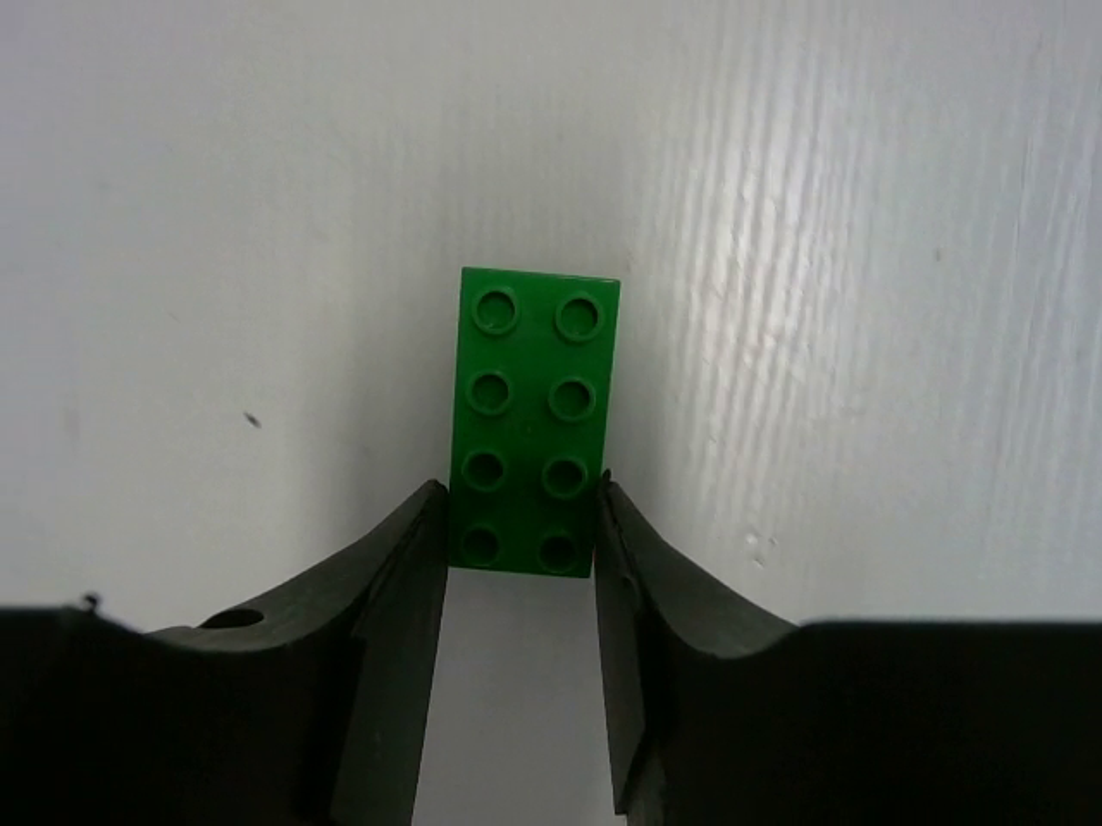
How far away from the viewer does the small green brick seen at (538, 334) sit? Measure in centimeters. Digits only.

13.6

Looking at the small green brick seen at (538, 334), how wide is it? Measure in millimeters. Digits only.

31

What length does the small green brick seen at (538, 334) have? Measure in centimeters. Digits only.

6.2

